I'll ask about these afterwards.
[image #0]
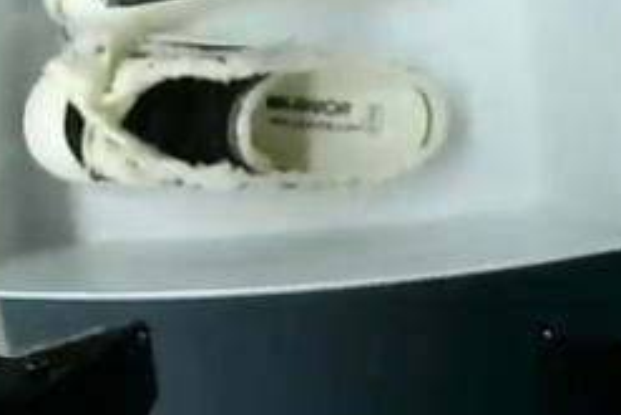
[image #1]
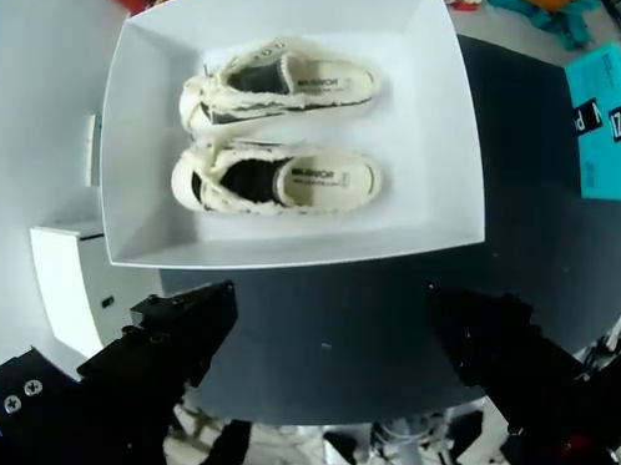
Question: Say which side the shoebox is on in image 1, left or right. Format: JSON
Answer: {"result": "right"}

